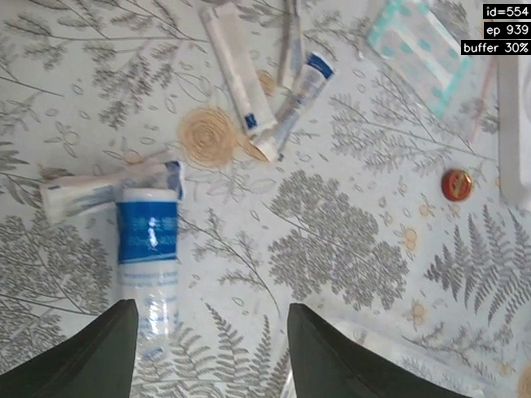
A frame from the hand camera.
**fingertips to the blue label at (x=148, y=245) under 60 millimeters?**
No.

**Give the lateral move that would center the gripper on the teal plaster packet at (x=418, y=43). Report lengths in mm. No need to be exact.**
Right 160 millimeters.

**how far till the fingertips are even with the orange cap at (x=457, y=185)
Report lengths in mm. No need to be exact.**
193 millimeters.

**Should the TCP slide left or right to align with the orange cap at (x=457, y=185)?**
Right.

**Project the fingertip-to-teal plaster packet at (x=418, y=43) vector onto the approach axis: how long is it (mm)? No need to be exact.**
275 millimeters.

